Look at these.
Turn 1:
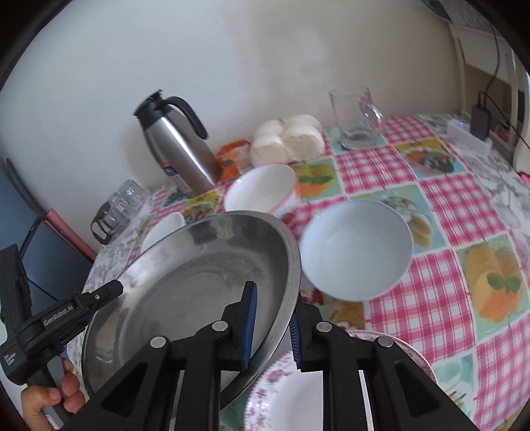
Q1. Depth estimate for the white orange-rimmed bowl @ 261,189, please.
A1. 33.1 cm.

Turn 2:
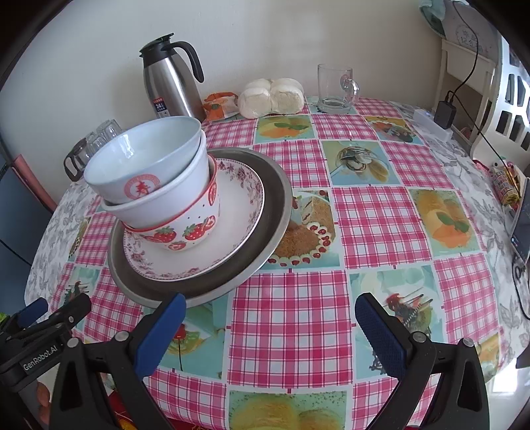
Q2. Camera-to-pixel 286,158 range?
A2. 32.3 cm.

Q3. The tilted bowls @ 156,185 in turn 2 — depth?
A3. 12.4 cm.

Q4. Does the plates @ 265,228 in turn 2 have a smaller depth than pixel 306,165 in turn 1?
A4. Yep.

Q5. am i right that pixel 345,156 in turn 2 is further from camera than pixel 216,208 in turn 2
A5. Yep.

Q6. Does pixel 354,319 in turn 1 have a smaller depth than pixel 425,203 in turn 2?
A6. Yep.

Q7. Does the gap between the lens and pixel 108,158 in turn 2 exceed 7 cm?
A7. Yep.

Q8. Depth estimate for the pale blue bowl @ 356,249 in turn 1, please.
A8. 20.8 cm.

